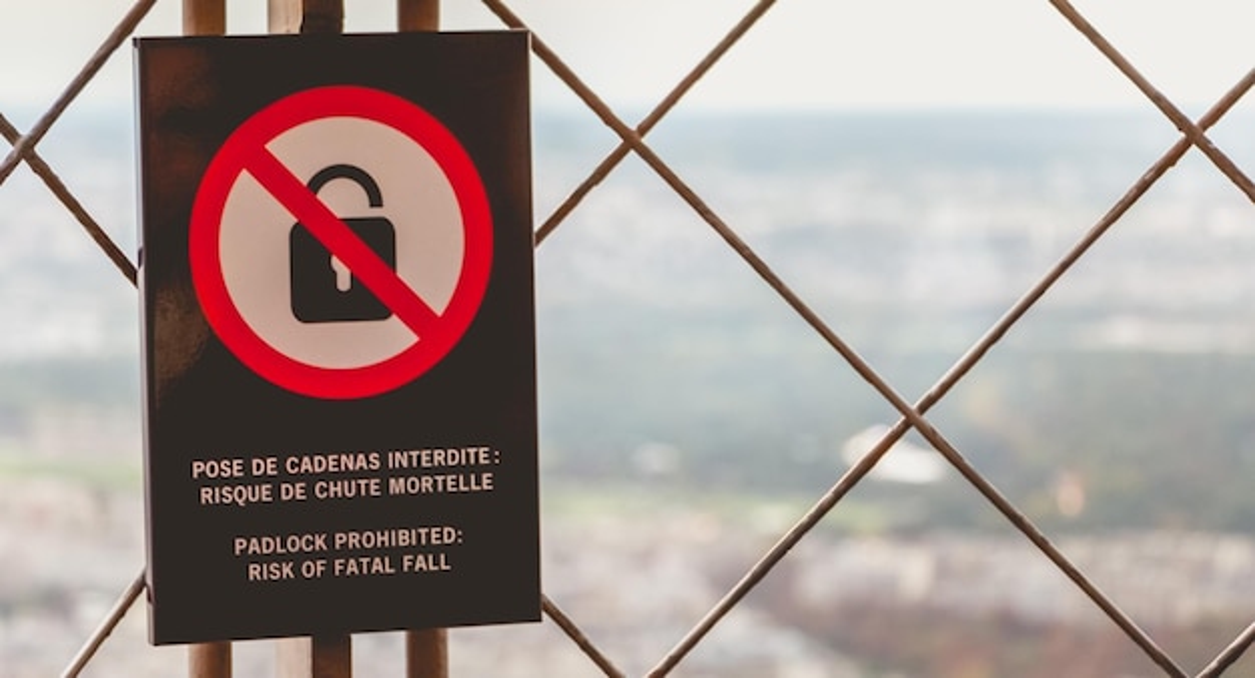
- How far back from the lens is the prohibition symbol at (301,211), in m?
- It's 1.140 meters away.
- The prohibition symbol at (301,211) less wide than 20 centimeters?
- yes
